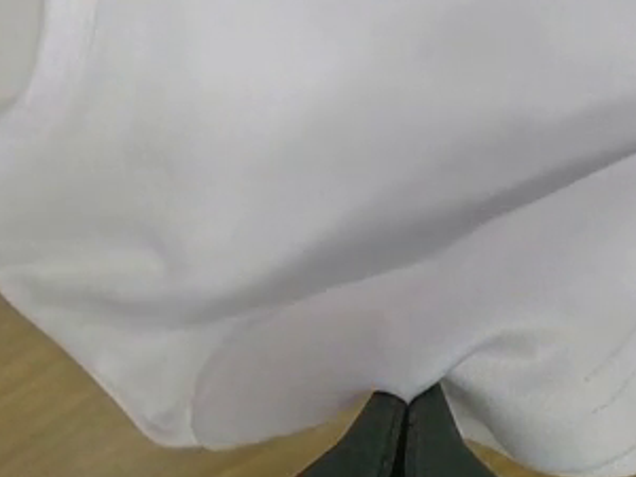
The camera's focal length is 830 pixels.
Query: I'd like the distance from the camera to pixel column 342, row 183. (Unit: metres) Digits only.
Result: 0.26
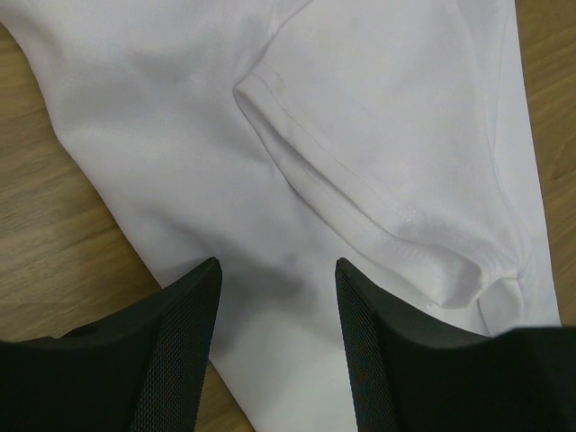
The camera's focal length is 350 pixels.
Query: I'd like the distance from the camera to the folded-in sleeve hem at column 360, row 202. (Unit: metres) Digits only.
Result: 0.17
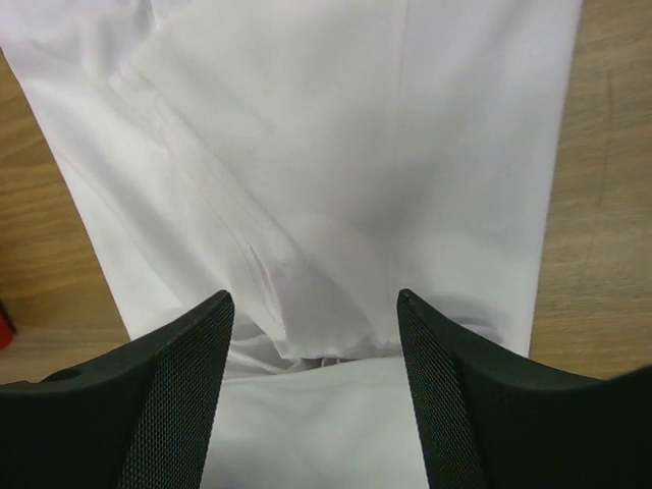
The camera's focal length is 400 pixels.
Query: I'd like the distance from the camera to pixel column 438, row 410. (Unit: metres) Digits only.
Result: 0.10
